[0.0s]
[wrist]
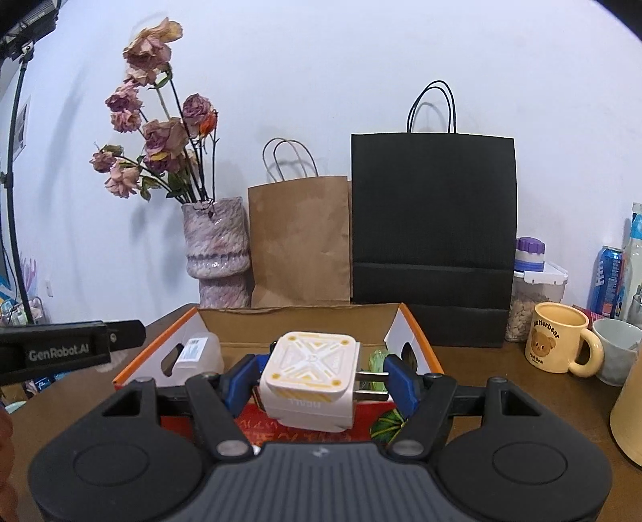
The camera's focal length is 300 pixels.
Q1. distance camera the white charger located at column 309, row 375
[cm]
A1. roughly 11.8 cm

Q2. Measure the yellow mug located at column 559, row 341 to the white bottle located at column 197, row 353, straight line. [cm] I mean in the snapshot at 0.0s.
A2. roughly 47.4 cm

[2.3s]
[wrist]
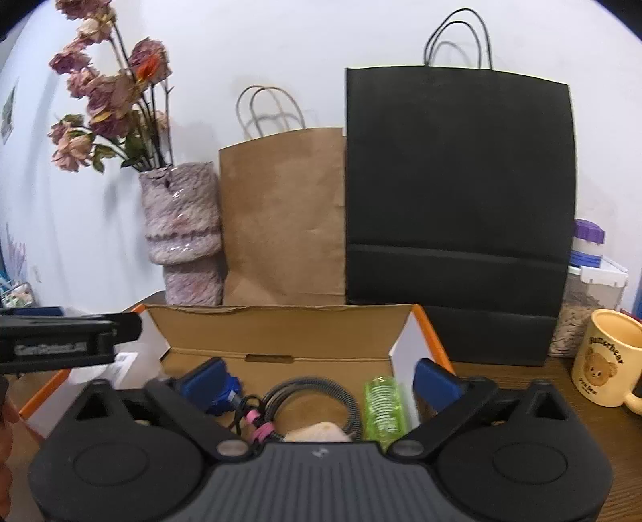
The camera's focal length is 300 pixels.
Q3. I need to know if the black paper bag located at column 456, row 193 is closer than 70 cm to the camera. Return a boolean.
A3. true

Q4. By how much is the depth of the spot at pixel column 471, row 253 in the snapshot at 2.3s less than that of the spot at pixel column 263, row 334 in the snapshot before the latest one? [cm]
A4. 18.7 cm

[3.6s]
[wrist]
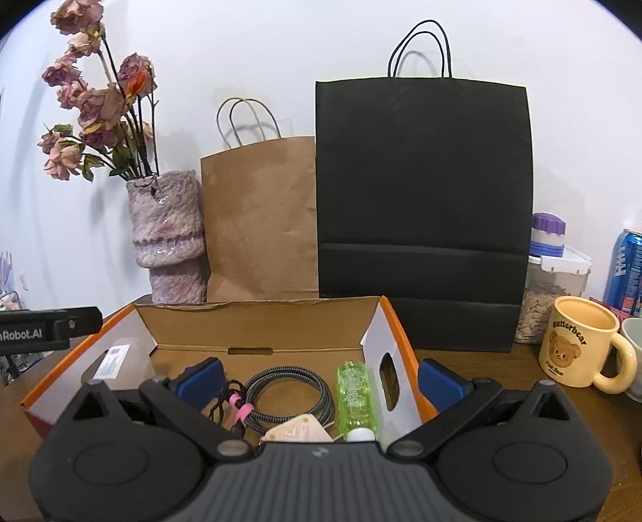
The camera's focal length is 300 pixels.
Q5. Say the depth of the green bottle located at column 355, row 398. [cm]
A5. roughly 24.0 cm

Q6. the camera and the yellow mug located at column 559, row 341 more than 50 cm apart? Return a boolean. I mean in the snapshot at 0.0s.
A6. false

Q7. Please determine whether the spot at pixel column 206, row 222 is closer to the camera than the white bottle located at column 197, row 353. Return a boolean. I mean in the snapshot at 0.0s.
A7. false

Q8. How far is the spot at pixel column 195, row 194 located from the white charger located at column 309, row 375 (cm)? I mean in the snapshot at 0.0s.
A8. roughly 55.0 cm

